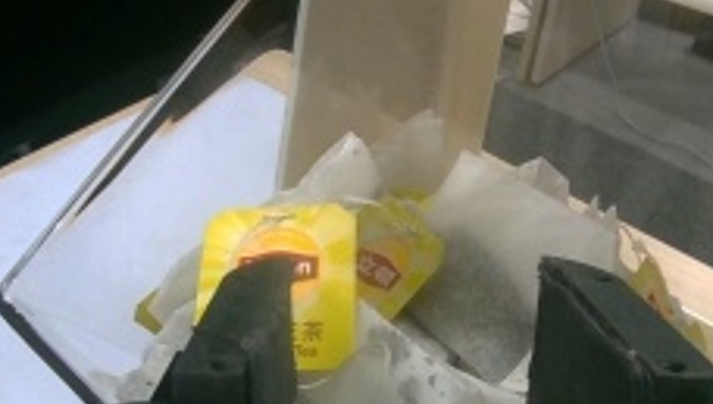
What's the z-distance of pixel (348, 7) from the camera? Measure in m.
0.153 metres
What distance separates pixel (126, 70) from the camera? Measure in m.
1.487 metres
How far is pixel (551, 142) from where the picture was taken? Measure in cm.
17.7 centimetres
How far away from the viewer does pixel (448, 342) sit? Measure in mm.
145 millimetres
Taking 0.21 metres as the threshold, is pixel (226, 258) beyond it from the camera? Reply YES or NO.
NO
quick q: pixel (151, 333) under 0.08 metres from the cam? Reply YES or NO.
NO
